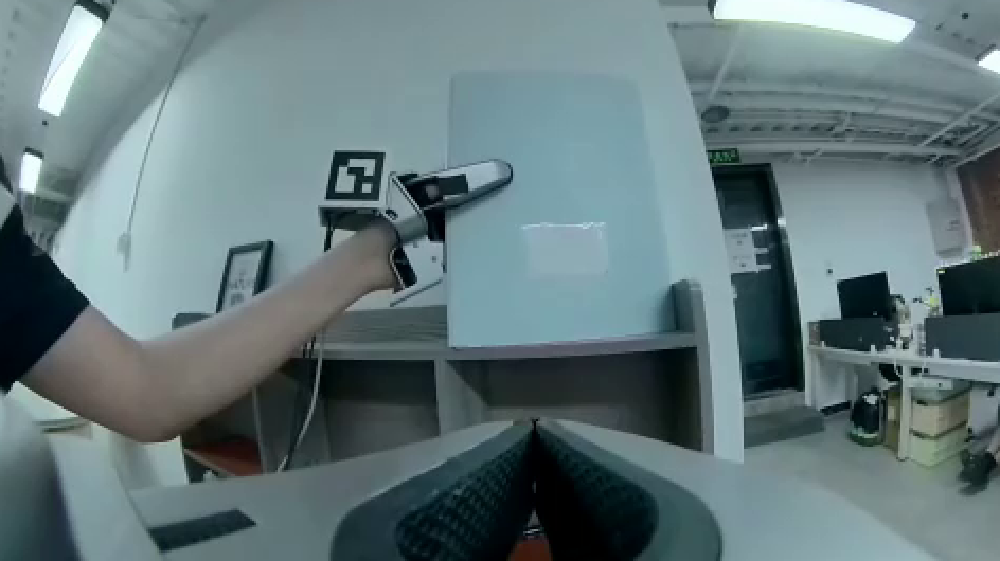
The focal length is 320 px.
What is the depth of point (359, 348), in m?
0.340
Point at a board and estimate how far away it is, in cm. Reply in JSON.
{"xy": [551, 208], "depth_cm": 33.6}
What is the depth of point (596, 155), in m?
0.350
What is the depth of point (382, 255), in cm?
29.4
